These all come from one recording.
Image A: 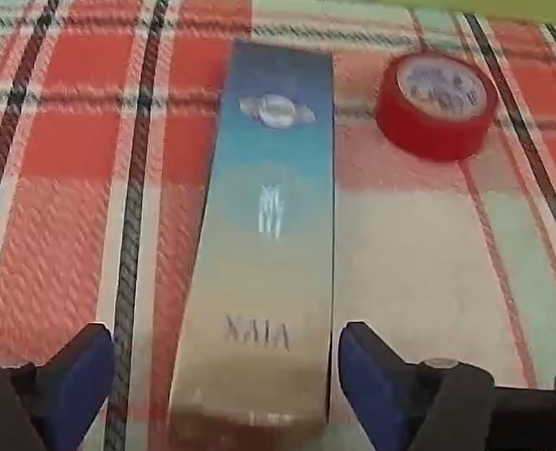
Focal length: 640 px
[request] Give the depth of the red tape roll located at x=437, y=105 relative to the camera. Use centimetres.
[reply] 22.9 centimetres
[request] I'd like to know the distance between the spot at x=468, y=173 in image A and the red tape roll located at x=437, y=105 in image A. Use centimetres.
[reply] 2.8 centimetres
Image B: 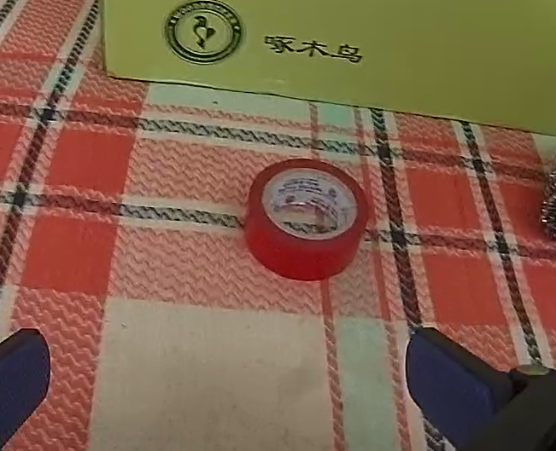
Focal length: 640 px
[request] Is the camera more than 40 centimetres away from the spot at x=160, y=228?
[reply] no
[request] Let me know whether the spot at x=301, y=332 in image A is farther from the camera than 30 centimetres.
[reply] no
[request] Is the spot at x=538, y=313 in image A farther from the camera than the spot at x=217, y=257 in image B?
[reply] no
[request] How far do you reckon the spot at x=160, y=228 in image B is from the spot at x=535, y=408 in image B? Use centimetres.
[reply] 17.9 centimetres
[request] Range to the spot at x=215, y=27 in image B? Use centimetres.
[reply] 27.3 centimetres
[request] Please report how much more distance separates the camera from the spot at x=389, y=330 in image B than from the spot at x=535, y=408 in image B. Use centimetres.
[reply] 14.4 centimetres
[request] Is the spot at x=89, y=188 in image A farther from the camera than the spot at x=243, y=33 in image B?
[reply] no
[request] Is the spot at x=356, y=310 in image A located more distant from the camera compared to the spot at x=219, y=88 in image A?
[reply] no
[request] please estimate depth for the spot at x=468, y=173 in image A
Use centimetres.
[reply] 23.4 centimetres
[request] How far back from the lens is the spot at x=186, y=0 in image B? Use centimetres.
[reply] 26.1 centimetres
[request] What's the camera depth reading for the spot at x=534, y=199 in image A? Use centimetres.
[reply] 22.9 centimetres
